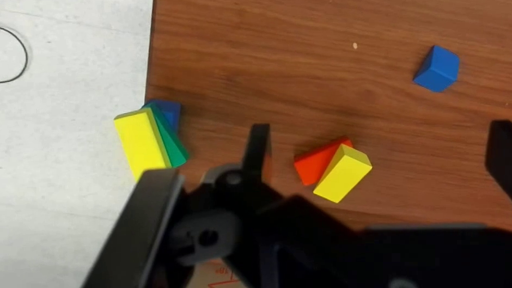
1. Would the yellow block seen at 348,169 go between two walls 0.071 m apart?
Yes.
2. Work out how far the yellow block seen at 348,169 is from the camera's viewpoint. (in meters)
0.37
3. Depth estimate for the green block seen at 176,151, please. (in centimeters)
35
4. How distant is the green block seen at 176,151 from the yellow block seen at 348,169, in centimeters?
16
